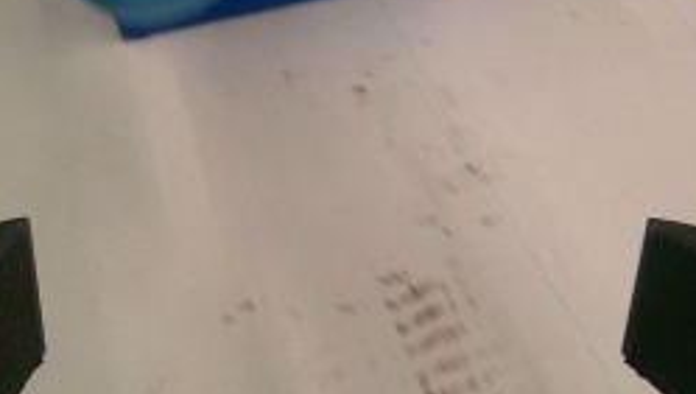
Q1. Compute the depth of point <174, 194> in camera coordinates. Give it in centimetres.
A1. 29.5 cm.

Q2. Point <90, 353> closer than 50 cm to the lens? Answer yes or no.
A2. Yes.

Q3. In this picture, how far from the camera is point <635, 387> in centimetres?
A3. 27.1 cm.

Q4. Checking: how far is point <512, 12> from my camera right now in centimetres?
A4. 39.7 cm.

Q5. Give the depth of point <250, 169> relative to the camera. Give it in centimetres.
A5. 30.8 cm.

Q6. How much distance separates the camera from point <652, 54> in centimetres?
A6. 39.0 cm.

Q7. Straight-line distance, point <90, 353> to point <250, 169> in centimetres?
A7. 11.8 cm.

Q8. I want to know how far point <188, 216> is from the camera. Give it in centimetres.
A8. 28.8 cm.

